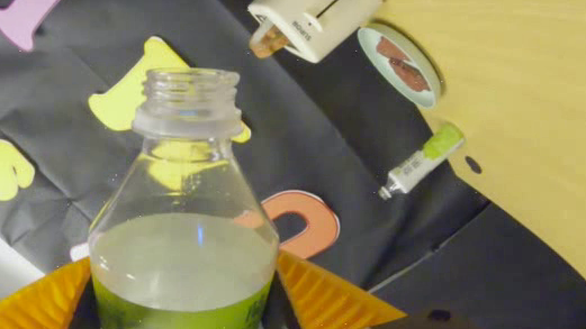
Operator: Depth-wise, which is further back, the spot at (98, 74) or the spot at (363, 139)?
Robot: spot at (363, 139)
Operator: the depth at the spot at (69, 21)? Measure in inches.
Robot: 22.4
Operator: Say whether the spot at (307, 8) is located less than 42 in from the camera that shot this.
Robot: Yes.
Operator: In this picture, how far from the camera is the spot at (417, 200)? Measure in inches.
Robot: 36.3
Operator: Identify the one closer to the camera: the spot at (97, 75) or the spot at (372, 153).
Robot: spot at (97, 75)
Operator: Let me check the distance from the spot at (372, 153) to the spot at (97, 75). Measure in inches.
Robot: 25.1
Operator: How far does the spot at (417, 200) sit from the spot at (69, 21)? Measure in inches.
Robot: 37.9
